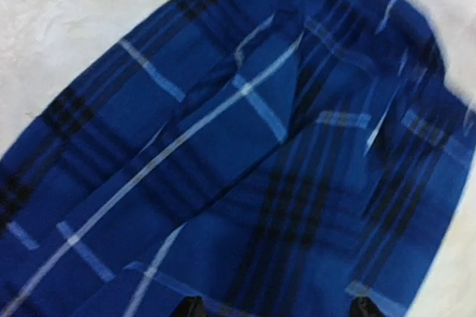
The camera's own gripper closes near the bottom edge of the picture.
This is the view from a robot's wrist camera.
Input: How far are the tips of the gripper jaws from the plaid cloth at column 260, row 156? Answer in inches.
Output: 4.7
